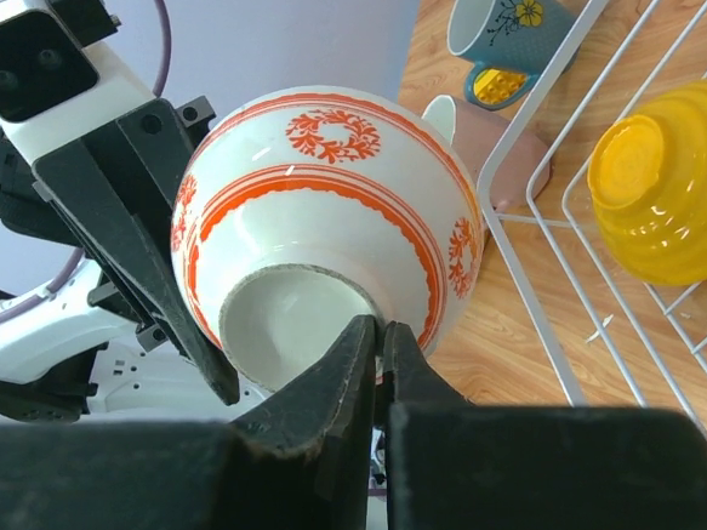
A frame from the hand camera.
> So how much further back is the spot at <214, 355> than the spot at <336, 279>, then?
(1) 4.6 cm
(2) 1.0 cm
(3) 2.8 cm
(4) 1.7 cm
1
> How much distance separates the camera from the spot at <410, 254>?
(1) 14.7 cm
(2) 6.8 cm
1
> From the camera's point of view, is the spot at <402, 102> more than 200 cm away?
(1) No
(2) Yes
1
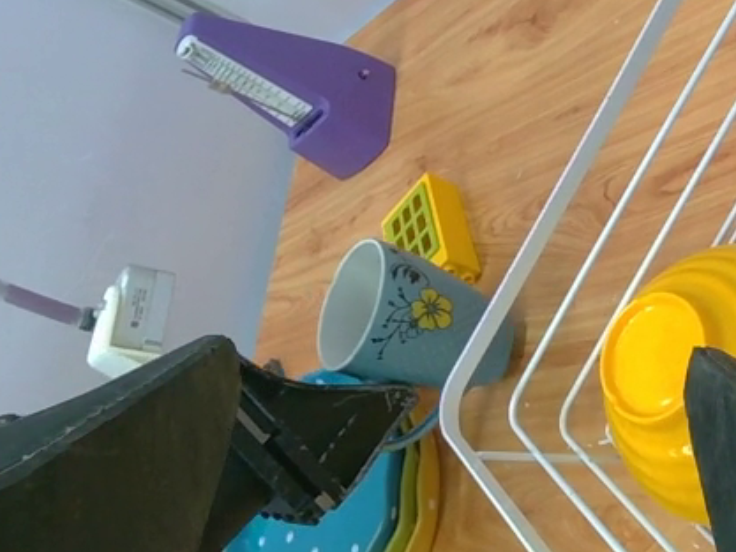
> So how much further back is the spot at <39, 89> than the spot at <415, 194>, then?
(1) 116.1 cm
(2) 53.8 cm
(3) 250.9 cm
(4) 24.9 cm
4
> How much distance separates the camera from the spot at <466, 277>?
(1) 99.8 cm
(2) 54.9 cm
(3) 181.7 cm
2
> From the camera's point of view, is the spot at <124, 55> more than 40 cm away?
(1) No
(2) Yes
2
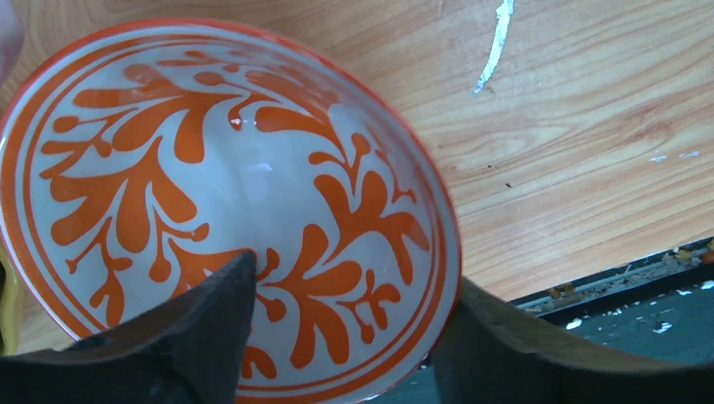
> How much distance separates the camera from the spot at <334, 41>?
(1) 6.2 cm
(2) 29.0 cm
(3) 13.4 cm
3
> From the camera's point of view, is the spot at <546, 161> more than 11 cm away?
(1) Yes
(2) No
1
